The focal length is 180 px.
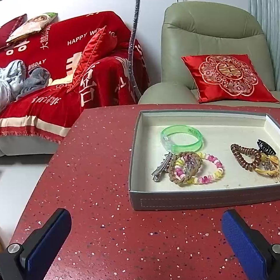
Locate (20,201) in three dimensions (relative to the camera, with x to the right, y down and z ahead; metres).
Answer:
(-0.752, 0.361, 0.904)

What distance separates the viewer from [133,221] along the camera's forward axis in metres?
0.200

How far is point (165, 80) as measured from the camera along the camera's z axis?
1.070 m

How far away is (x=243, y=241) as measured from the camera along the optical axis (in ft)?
0.223

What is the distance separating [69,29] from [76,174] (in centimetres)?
140.6

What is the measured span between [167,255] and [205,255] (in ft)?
0.136

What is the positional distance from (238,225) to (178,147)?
8.23 inches

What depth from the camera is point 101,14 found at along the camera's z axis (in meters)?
1.172

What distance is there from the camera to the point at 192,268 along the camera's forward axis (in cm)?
14.3

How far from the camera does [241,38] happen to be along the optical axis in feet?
3.088

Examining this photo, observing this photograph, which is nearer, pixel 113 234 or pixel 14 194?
pixel 113 234

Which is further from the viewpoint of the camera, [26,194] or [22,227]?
[26,194]

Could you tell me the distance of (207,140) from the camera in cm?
32.0

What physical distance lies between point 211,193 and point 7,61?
188.1cm

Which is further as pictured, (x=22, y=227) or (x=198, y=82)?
(x=198, y=82)

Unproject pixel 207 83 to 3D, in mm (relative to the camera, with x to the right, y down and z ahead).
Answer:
(310, -268, 777)

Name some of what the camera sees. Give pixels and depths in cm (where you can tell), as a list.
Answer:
- grey tray (203,201): 19.5 cm
- green bangle (183,139)
- yellow corded charm (269,167): 23.5 cm
- brown spiral hair tie (244,156)
- red-covered sofa (56,99): 89.3 cm

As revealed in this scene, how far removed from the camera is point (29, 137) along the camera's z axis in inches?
36.94
